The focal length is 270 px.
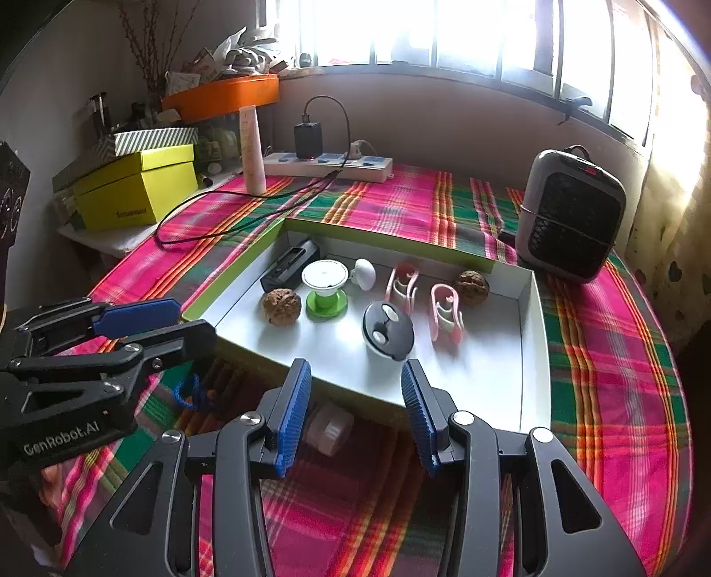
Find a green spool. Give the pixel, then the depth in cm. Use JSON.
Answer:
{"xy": [325, 289], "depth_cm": 18.9}

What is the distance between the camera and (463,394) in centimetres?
16.2

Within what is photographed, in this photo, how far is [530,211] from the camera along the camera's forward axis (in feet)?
0.75

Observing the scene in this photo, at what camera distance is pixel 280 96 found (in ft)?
1.72

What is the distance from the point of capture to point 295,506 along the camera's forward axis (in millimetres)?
115

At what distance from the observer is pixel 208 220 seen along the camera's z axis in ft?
1.12

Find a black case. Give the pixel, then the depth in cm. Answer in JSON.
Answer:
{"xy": [290, 263], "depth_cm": 22.4}

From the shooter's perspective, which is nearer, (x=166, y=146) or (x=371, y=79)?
(x=166, y=146)

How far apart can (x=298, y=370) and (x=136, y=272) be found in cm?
30.2

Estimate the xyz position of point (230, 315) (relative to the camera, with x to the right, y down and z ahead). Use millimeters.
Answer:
(-102, 15, 211)

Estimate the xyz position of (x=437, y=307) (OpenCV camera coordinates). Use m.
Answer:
(0.063, 0.007, 0.198)

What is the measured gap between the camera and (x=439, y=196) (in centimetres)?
38.8

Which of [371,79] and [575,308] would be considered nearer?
[575,308]

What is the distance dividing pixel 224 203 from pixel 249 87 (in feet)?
0.94

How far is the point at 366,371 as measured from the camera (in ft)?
0.58

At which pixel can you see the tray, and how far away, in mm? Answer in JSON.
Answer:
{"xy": [536, 351], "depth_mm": 156}

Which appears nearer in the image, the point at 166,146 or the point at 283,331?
the point at 283,331

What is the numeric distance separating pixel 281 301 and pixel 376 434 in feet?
0.36

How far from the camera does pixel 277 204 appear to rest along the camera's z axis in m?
0.37

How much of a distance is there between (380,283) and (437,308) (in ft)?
0.19
